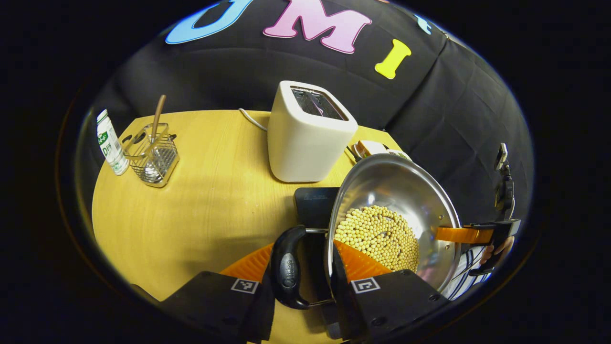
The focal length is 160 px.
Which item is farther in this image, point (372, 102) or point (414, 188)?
point (372, 102)

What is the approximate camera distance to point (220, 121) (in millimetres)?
383

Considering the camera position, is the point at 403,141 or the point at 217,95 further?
the point at 403,141

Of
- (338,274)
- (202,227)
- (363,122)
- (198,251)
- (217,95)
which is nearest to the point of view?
(338,274)

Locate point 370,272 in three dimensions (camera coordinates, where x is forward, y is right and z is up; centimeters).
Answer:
(7.3, 4.2, -7.1)

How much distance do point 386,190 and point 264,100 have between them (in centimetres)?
55.2

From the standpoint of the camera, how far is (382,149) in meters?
0.418

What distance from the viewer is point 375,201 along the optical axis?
0.223 metres

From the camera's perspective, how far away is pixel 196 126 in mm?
341

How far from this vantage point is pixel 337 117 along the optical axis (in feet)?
0.775

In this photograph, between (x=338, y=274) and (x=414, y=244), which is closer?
(x=338, y=274)

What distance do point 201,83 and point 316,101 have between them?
45.4 centimetres

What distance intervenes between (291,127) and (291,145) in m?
0.033

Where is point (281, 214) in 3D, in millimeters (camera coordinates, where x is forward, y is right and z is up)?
(267, -43, -82)

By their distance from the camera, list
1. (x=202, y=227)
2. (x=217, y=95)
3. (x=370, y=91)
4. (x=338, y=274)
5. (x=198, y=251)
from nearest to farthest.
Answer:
(x=338, y=274)
(x=198, y=251)
(x=202, y=227)
(x=217, y=95)
(x=370, y=91)

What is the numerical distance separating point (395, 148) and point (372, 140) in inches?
5.06

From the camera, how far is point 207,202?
9.12 inches

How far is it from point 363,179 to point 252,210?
19.3 centimetres

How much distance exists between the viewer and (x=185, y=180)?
9.41 inches

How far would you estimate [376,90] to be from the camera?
59.3 cm

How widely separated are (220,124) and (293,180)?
0.972 ft

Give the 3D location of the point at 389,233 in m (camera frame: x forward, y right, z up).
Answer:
(0.195, 0.131, -0.102)

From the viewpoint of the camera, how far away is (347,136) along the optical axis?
0.227m
